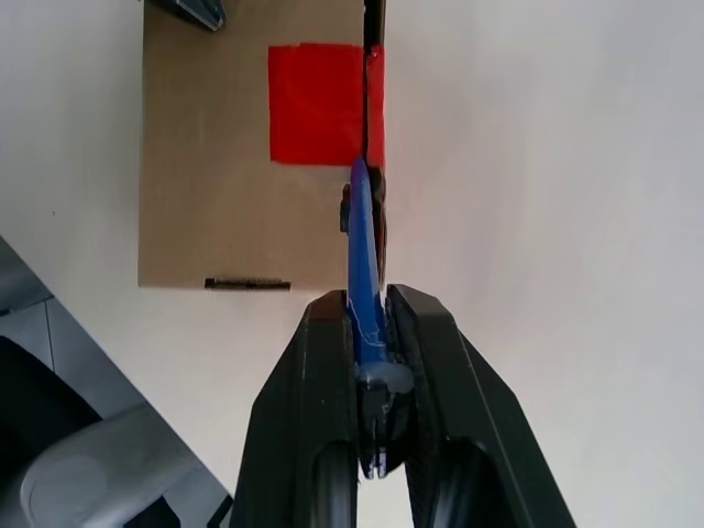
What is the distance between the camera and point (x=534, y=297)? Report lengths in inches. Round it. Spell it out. nine inches
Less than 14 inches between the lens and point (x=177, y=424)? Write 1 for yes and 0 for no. 1
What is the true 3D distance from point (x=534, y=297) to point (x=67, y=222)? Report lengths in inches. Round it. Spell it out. ten inches
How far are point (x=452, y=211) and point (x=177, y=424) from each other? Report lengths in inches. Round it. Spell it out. seven inches
